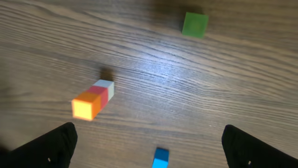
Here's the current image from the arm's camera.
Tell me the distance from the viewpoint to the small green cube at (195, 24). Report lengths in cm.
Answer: 18.9 centimeters
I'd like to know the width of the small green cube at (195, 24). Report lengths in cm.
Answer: 2.8 centimeters
